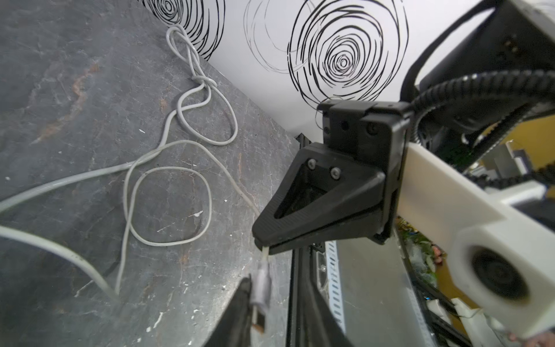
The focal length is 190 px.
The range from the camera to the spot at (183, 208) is 28.0 cm.
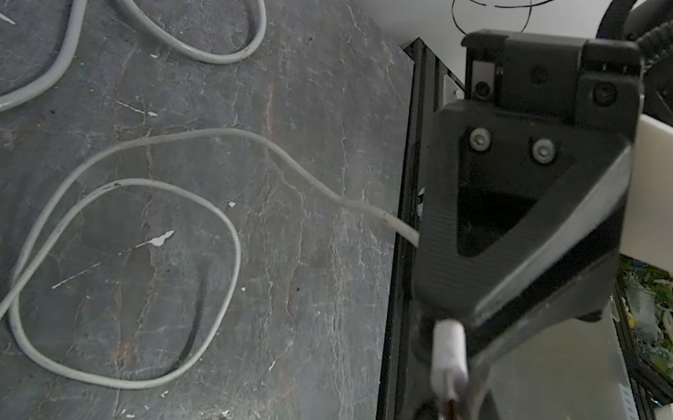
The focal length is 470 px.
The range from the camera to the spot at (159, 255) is 32.0 cm.
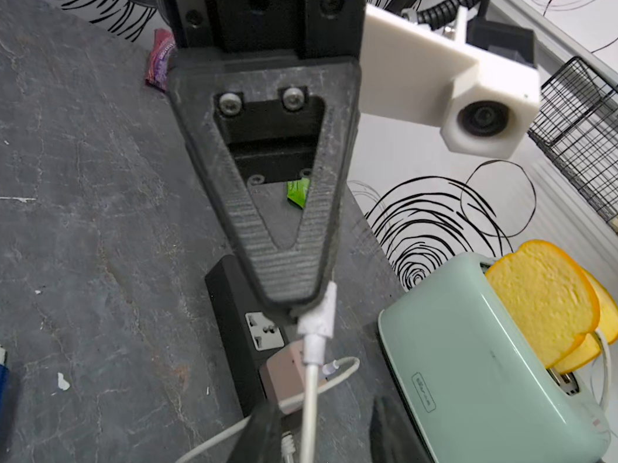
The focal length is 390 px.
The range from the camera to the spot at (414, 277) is 70.9 cm.
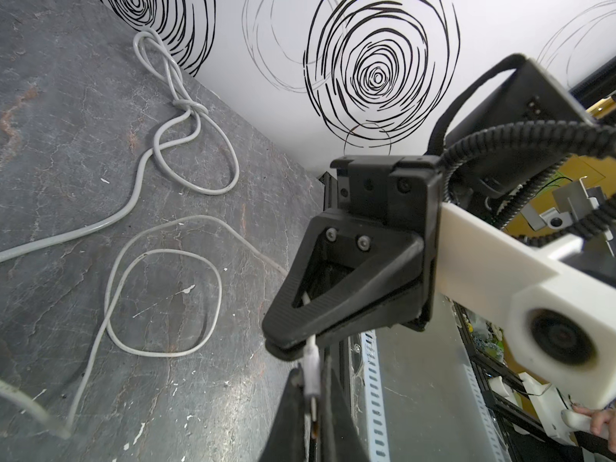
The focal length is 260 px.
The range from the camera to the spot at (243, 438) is 24.9 cm.
